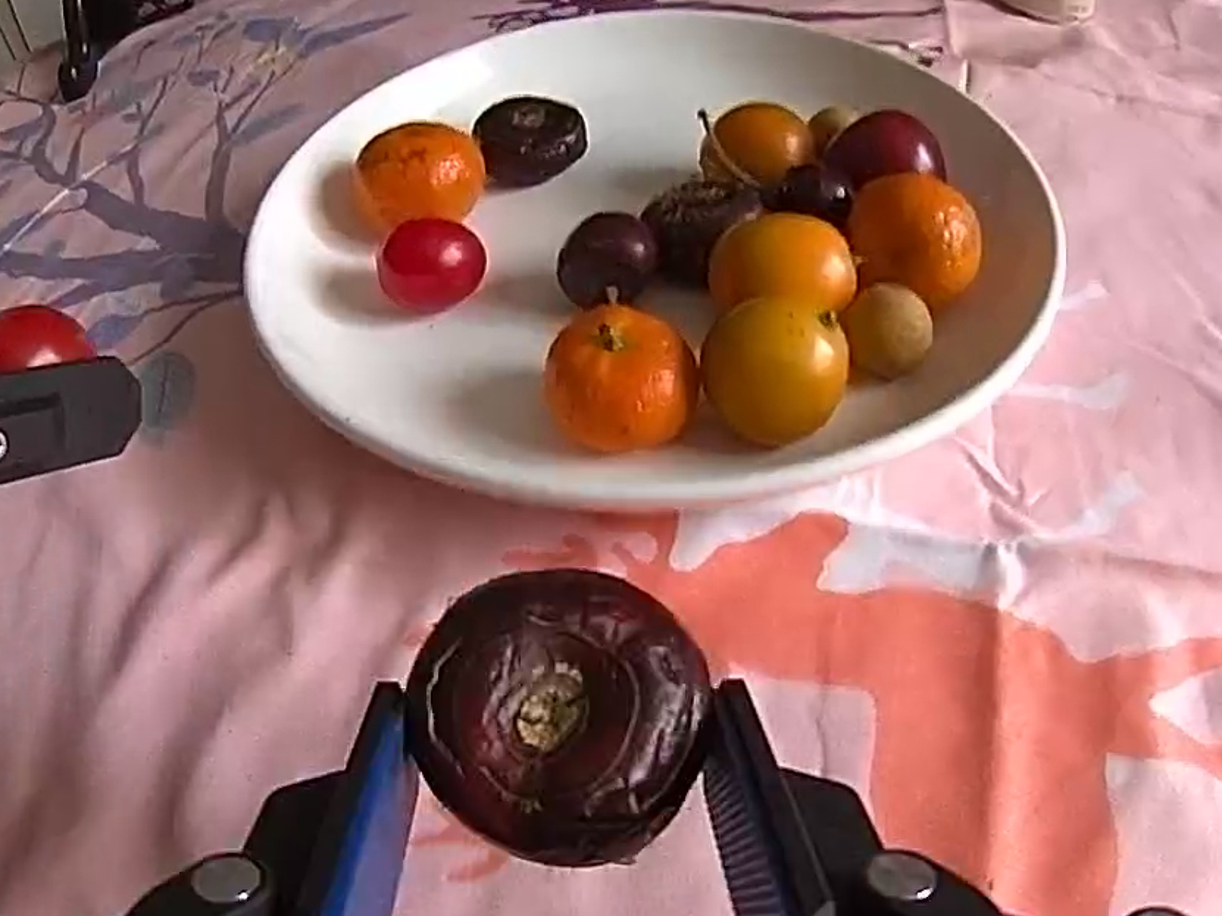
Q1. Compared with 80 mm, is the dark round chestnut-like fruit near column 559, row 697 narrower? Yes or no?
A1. Yes.

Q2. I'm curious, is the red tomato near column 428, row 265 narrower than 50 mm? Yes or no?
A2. Yes.

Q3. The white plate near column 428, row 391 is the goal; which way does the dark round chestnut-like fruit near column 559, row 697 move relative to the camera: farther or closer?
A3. farther

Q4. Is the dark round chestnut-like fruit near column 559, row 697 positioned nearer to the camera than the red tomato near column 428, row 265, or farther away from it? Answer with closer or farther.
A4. closer

